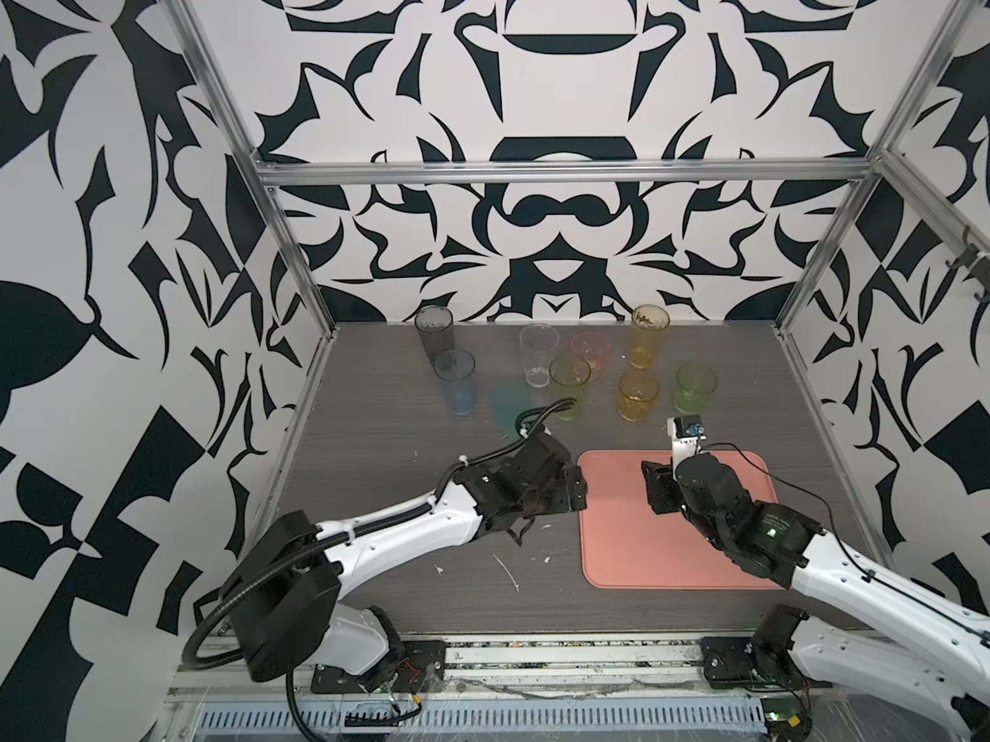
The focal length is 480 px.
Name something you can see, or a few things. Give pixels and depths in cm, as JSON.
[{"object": "blue glass", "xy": [458, 375], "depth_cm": 95.4}, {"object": "clear glass", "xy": [538, 342], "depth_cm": 103.1}, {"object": "dark smoky glass", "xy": [435, 324], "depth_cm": 111.7}, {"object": "tall amber glass", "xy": [646, 329], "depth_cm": 104.6}, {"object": "small circuit board", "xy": [786, 723], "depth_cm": 71.5}, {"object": "white cable duct", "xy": [594, 713], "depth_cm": 71.7}]
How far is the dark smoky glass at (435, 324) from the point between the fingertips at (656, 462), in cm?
59.5
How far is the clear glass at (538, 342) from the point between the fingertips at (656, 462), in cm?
36.8
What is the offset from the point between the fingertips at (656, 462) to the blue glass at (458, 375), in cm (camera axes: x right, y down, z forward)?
-35.3, -14.4, 15.0
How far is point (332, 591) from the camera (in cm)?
42.4
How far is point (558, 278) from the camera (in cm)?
118.7
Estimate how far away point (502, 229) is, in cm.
107.8
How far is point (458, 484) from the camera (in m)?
0.584
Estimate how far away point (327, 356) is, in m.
1.225
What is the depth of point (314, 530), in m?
0.458
